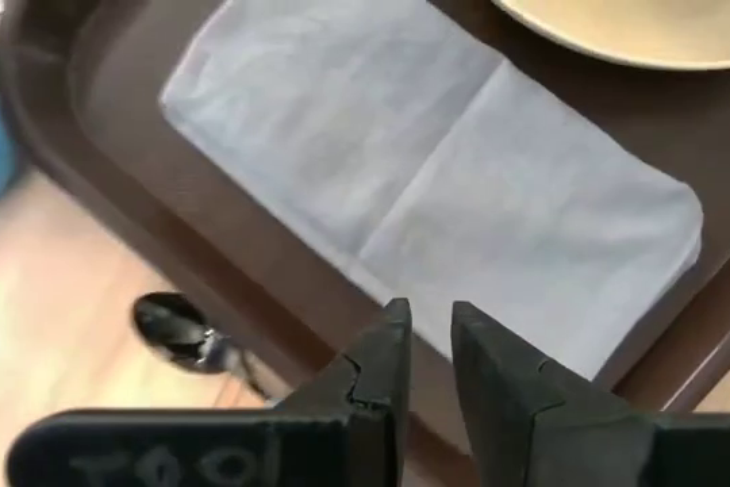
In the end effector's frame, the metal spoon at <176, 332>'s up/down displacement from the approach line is 2.0 inches down.
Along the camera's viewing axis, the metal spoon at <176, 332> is 8.0 inches out.
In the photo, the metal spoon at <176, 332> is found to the left of the gripper.
